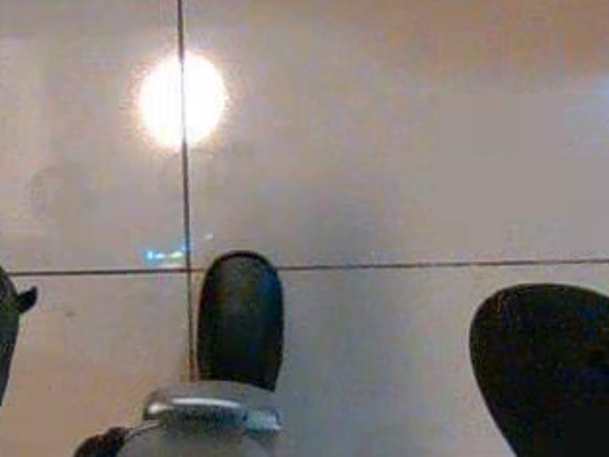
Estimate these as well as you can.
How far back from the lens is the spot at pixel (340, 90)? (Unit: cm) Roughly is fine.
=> 63 centimetres
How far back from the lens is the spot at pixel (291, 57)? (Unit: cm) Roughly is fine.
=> 62 centimetres
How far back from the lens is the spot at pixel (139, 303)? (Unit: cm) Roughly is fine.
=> 64 centimetres
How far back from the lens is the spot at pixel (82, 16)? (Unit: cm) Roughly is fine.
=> 61 centimetres
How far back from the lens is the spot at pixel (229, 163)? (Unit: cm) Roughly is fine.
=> 63 centimetres
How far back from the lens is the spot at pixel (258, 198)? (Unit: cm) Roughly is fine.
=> 63 centimetres
